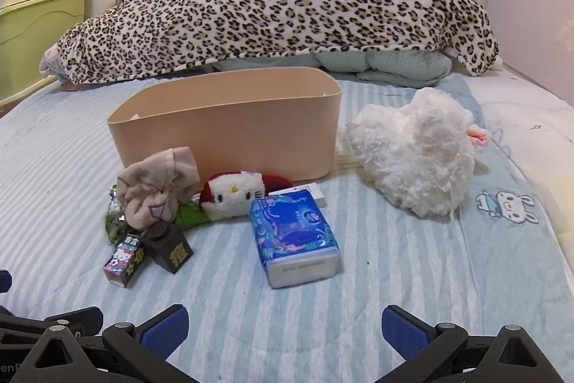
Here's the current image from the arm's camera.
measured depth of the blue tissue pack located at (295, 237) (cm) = 27
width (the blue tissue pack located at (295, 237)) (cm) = 7
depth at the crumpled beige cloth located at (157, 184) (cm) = 27
